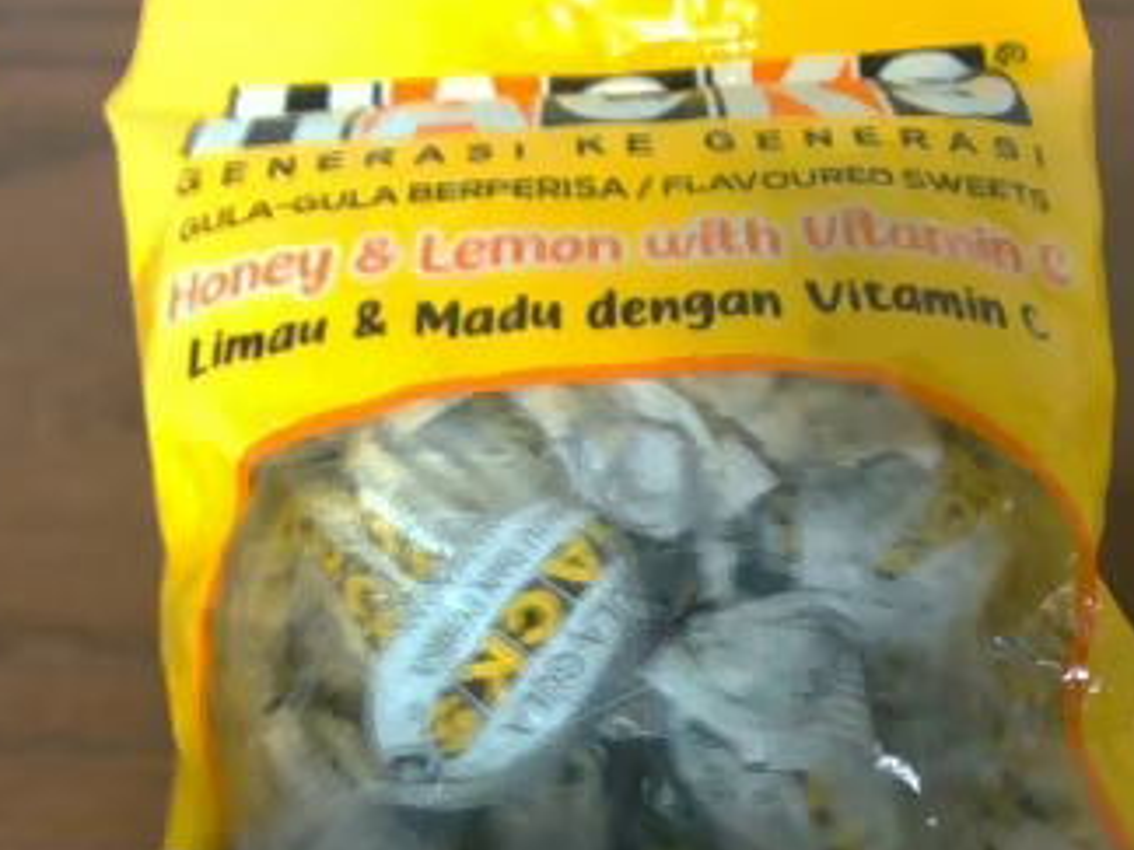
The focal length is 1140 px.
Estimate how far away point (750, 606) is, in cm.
9.3
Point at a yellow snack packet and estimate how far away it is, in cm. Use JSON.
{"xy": [684, 820], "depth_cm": 8.7}
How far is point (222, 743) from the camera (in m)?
0.092
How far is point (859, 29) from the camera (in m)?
0.127
